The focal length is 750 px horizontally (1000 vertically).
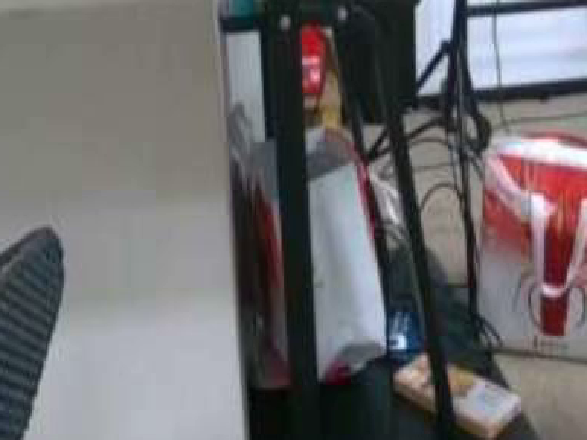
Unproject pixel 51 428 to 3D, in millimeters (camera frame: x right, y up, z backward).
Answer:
(-293, -190, -911)

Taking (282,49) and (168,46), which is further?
(282,49)

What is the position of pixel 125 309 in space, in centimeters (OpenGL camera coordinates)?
(-19.6, -8.0, -88.1)

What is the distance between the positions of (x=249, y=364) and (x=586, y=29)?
7.708ft

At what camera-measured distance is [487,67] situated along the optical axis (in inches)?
118.40

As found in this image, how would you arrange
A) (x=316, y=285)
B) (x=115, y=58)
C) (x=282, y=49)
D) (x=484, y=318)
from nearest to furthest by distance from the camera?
(x=115, y=58) → (x=282, y=49) → (x=316, y=285) → (x=484, y=318)

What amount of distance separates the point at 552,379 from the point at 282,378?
20.29 inches

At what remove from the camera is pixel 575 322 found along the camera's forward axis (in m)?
1.38

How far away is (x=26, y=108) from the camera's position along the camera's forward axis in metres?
0.81

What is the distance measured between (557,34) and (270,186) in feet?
7.34

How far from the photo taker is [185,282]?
880 millimetres

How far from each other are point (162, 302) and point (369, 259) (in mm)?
391

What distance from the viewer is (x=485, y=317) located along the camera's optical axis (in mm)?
1460

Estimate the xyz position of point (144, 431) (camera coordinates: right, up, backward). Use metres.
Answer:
(-0.183, -0.196, -0.926)

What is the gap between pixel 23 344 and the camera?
102 mm

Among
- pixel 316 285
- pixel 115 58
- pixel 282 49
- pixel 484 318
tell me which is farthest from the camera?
pixel 484 318

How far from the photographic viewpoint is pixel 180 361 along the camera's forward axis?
906 mm

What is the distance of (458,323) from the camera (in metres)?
1.36

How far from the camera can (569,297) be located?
53.80 inches

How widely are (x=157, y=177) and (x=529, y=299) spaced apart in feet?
2.73

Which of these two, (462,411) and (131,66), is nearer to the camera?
(131,66)

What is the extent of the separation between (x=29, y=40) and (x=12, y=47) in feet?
0.06

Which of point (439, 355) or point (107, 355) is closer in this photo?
point (107, 355)
